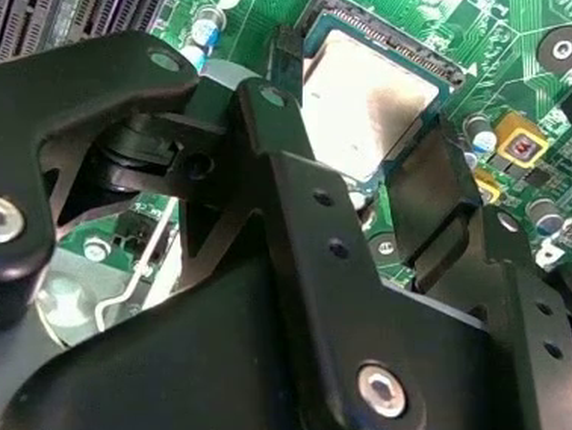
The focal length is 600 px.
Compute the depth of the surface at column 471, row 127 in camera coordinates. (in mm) It's 152 millimetres away.
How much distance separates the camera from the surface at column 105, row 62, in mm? It's 100 millimetres away.
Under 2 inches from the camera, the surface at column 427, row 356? No
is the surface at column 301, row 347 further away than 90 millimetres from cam No
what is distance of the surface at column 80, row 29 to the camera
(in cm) 13.7 centimetres, roughly.
